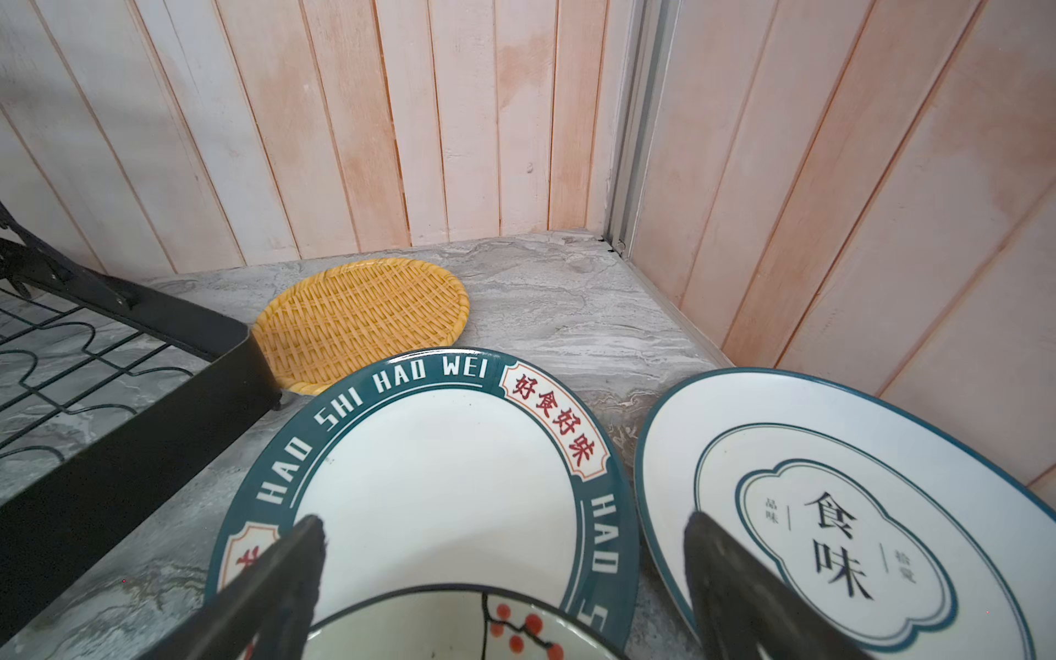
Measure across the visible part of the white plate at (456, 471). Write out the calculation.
Real size ~ 19.7 cm
Opposite edges: (248, 473), (633, 504)
Size in the image = sqrt((633 - 248)**2 + (504 - 473)**2) = 386 px
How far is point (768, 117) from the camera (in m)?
0.299
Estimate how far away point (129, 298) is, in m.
0.279
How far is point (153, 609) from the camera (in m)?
0.173
